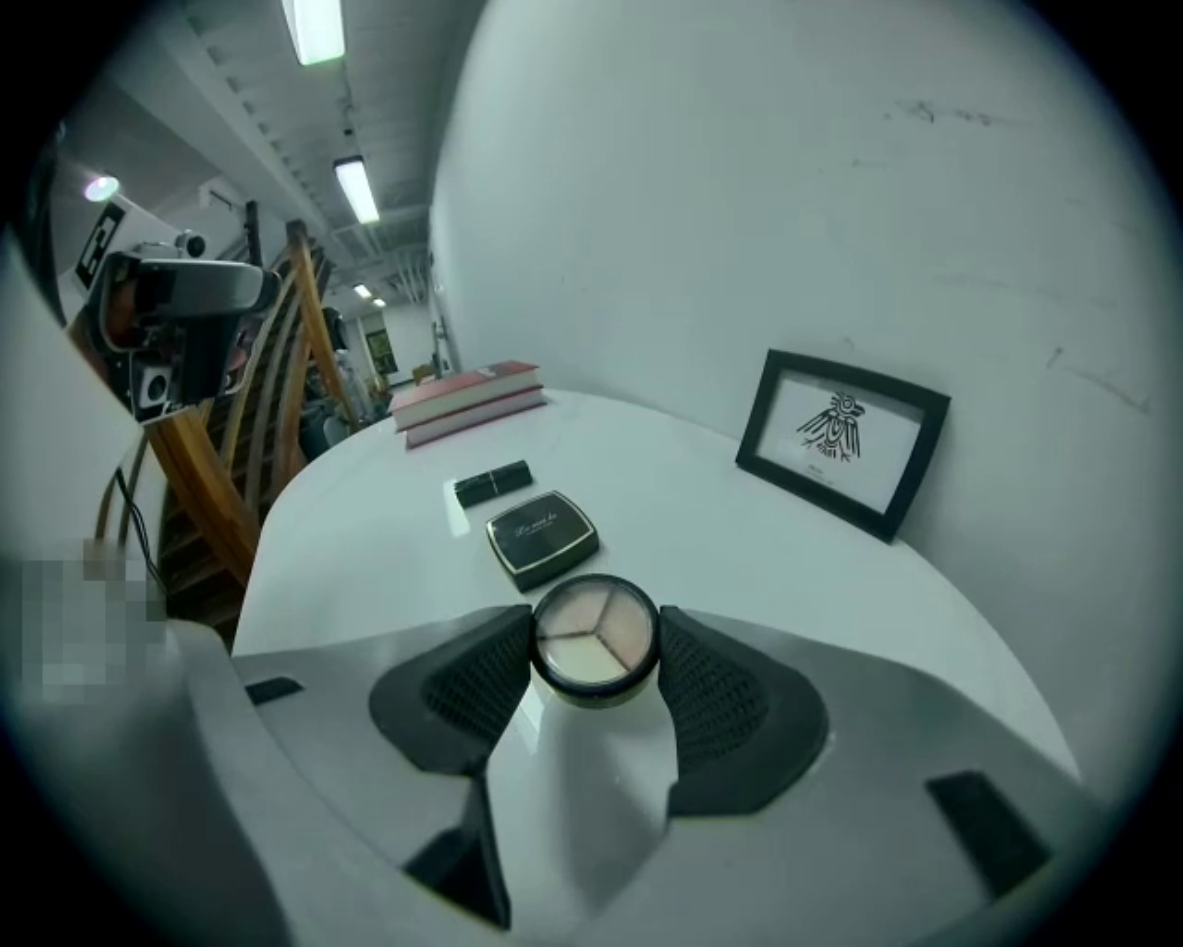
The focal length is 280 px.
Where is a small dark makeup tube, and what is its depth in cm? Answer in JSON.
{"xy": [514, 474], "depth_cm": 26.4}
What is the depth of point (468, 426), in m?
0.436
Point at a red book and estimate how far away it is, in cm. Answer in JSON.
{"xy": [446, 396], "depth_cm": 39.9}
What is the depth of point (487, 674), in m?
0.076
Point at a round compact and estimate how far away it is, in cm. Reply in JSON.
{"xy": [594, 642], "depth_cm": 9.7}
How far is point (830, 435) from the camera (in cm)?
18.4
